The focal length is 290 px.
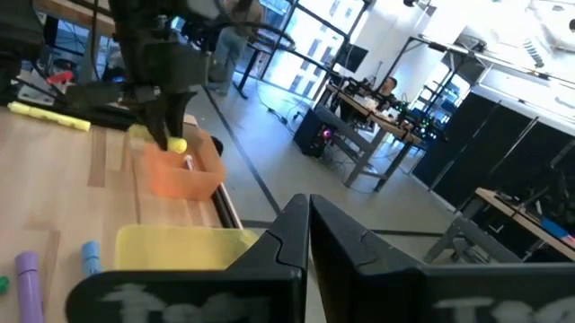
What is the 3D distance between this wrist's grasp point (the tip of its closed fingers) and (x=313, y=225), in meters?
0.018

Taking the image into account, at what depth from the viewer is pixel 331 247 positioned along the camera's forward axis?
76mm

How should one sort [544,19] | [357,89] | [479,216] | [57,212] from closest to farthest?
[57,212]
[479,216]
[357,89]
[544,19]

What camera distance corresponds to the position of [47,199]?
1.288 feet

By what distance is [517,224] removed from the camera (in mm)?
2175

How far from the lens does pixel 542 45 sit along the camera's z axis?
417.5cm

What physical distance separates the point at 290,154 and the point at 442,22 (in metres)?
3.248

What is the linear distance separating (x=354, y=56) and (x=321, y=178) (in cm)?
194.0

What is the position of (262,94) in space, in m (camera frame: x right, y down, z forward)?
(-0.393, -1.090, 4.976)

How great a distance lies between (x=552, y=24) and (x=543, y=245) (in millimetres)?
3760

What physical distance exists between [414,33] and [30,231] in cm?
490.8

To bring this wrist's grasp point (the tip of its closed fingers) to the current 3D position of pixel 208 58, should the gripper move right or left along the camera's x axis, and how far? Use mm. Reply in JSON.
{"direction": "left", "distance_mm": 98}

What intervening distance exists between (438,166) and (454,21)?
87.37 inches

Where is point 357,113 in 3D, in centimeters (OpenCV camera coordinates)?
(90.1, -57.6, 371.9)

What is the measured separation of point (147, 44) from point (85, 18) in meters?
1.310

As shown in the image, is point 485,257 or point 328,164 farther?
point 328,164

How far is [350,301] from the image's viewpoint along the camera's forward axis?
0.211 ft

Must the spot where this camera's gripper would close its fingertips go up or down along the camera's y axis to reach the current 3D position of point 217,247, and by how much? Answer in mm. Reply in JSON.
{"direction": "down", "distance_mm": 108}

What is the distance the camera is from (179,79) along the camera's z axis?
0.328 meters

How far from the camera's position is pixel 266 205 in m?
2.221

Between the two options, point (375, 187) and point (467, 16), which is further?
point (467, 16)

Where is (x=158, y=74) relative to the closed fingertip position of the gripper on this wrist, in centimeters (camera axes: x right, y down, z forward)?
(-15.3, -11.3, 21.6)

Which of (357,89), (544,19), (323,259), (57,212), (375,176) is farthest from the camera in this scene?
(544,19)

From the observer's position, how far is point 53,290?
304 millimetres

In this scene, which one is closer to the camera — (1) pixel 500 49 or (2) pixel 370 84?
(2) pixel 370 84

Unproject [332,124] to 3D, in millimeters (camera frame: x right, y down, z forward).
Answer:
(552, -409, 3462)

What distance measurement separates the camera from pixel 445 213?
4174mm
